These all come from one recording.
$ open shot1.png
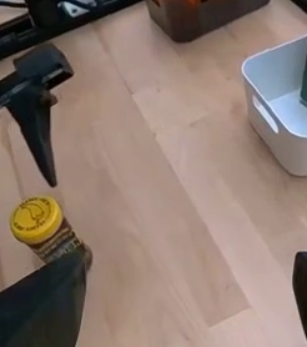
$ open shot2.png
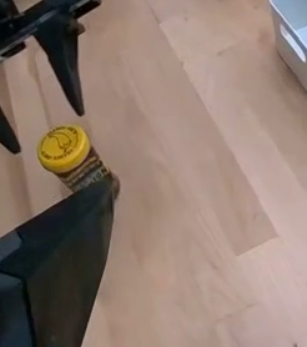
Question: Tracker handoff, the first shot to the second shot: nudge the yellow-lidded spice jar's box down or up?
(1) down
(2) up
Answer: (2)

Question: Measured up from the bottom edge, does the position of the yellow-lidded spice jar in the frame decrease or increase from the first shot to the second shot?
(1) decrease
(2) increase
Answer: (2)

